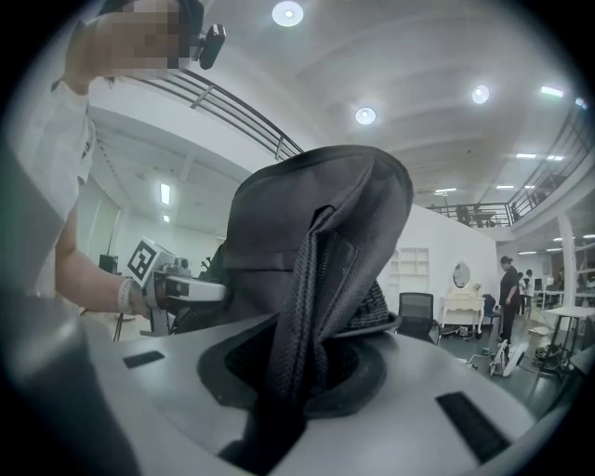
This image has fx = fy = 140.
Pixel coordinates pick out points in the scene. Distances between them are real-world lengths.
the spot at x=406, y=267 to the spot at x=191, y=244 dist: 7.07 meters
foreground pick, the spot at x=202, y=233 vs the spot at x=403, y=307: the spot at x=403, y=307
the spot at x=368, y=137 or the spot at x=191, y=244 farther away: the spot at x=191, y=244
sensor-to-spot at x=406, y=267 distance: 2.77 meters
